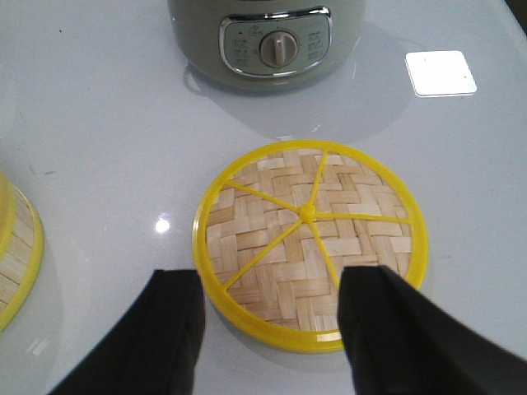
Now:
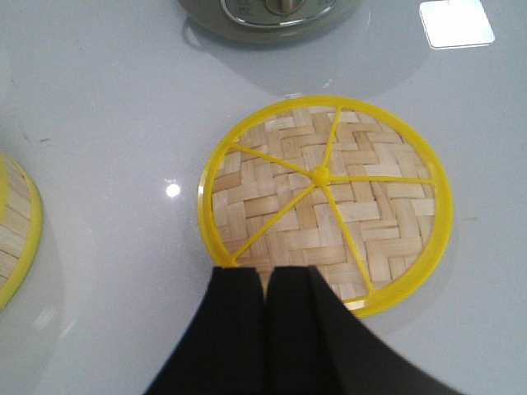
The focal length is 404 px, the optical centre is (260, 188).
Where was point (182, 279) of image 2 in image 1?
hidden
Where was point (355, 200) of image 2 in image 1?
[338, 236]
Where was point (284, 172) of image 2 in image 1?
[274, 208]
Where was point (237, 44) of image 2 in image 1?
[234, 90]
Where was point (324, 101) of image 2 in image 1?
[312, 145]
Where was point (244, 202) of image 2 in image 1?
[237, 235]
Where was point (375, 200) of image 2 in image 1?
[357, 236]
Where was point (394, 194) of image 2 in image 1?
[374, 232]
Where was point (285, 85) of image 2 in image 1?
[277, 129]
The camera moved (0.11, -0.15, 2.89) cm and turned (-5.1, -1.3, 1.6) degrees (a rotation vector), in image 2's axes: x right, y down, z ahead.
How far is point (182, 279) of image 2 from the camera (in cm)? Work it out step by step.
Same point in image 1: hidden, so can't triangulate
Depth by eye ≈ 35.5 cm
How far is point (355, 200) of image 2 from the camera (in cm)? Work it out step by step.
Same point in image 1: (338, 236)
Lens distortion: small
Without the rotation = (338, 236) rotated by (5.1, 1.3, -1.6) degrees = (348, 198)
Parallax in x = 348 - 355 = -7 px, too small to triangulate
Depth by eye ≈ 33.6 cm
